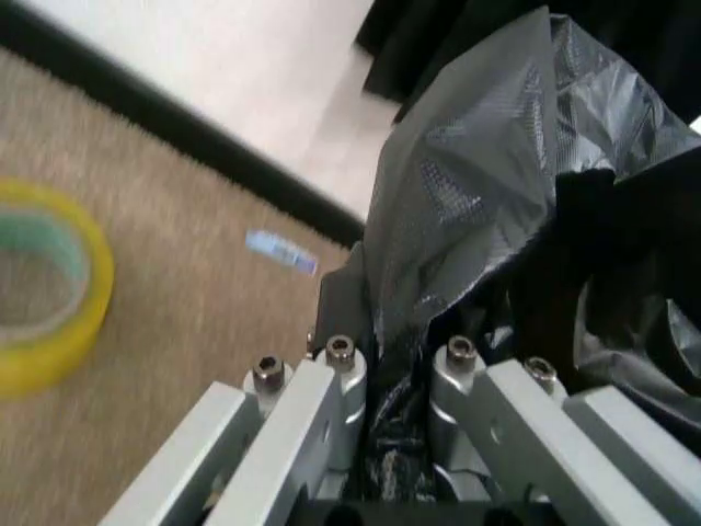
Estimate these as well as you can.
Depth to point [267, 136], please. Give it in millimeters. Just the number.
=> 443
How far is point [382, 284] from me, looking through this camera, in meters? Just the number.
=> 0.099
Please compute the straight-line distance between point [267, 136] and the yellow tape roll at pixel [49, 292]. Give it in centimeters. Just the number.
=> 25.4
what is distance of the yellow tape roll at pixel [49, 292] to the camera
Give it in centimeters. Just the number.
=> 27.2
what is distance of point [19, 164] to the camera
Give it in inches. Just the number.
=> 12.4
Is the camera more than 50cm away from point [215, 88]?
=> No.
